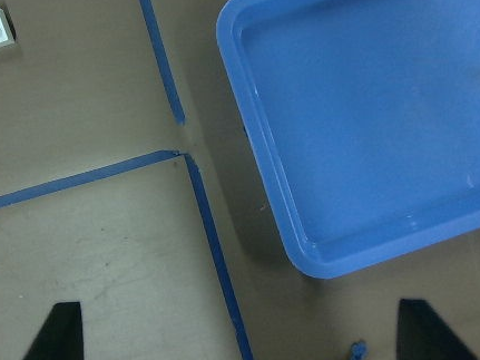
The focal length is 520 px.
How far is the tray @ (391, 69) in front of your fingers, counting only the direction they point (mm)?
339 mm.

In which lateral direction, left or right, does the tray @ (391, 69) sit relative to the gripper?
Right.

